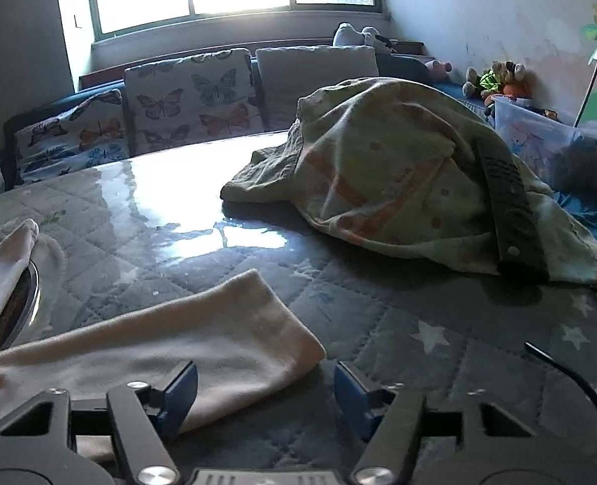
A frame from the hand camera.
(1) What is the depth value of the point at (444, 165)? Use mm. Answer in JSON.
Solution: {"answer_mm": 280}
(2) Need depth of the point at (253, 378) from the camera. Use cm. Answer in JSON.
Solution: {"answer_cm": 16.9}
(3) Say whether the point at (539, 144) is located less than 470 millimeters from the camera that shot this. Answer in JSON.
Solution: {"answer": false}
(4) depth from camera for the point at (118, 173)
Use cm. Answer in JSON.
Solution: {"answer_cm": 46.0}
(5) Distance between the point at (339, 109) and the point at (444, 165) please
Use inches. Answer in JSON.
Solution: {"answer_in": 4.1}
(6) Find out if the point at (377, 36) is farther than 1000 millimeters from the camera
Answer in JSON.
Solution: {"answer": true}
